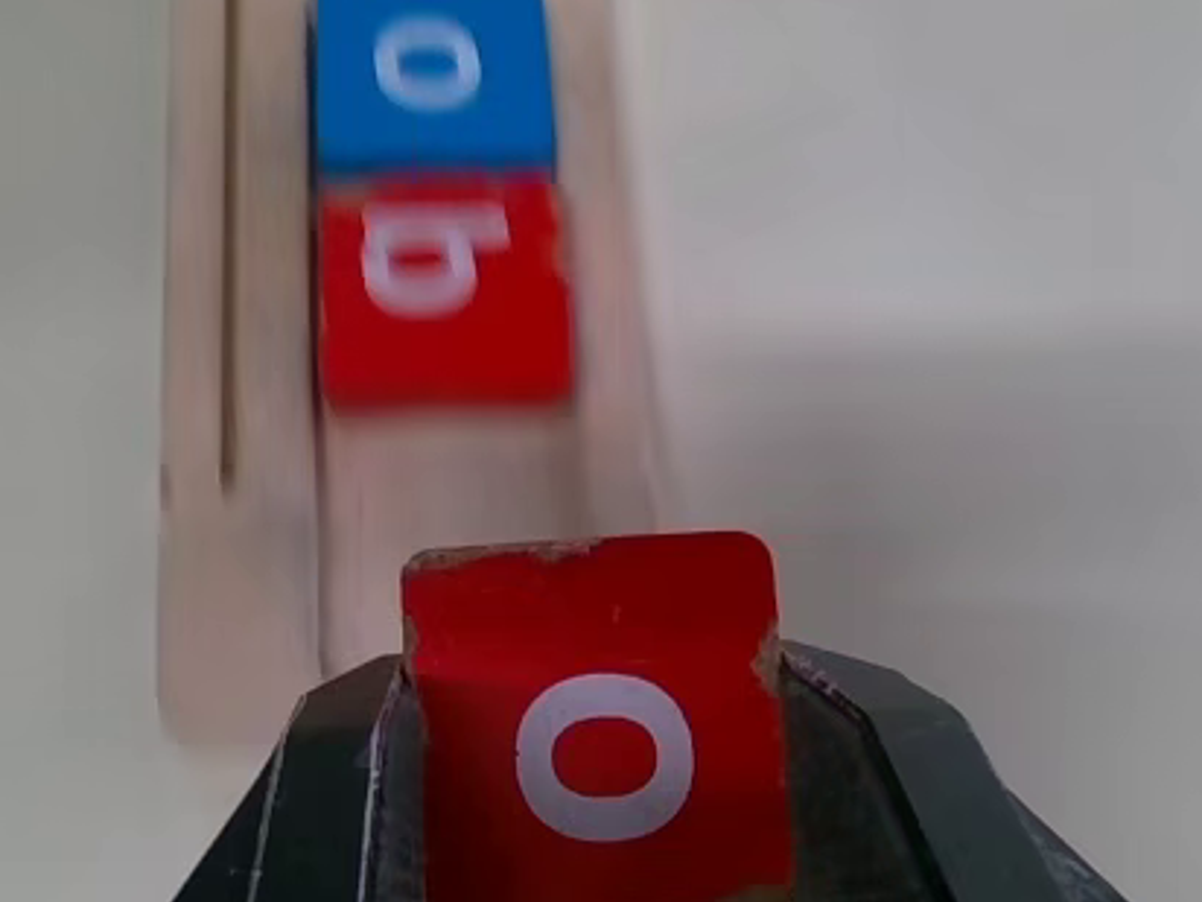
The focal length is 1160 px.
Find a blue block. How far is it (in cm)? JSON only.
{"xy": [430, 56], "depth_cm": 15.2}
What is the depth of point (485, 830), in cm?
9.4
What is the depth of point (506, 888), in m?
0.09
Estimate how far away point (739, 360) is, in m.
0.15
